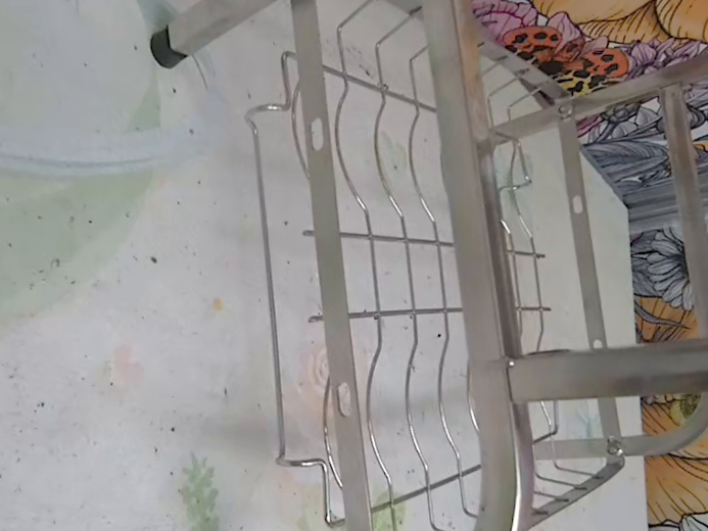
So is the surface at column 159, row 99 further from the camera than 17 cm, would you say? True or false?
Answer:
true
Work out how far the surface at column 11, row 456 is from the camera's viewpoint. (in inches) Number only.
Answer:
9.0
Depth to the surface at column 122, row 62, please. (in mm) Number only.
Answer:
301
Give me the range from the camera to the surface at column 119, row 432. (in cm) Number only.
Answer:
26.7
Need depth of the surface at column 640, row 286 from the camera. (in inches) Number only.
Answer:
38.0
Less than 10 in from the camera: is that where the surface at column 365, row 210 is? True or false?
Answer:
false
